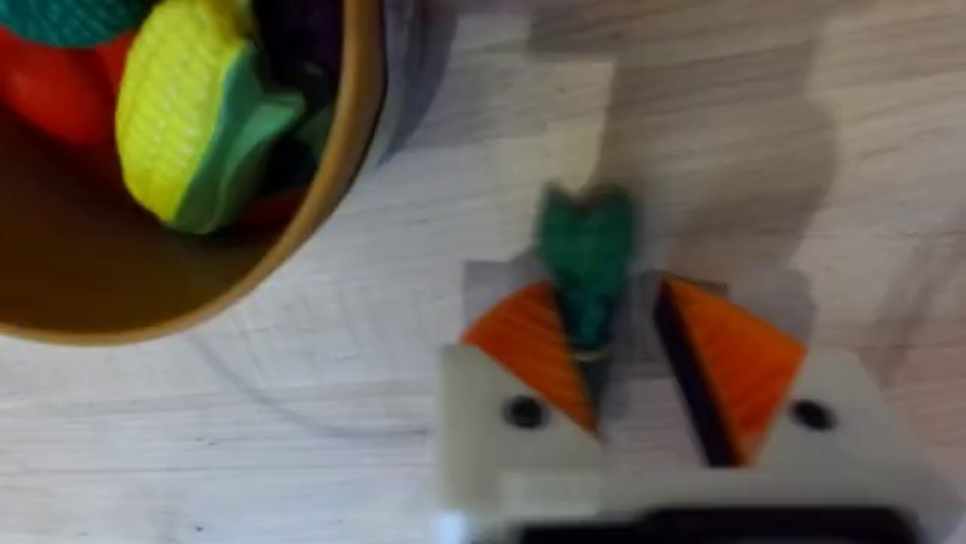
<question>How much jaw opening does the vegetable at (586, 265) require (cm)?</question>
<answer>Best guess: 2.9 cm.</answer>
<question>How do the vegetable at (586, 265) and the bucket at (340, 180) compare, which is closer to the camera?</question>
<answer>The bucket, it seems.</answer>
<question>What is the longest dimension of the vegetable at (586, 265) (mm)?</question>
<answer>57 mm, roughly.</answer>
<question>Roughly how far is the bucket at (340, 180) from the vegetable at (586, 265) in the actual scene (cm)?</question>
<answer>The distance is about 10.7 cm.</answer>
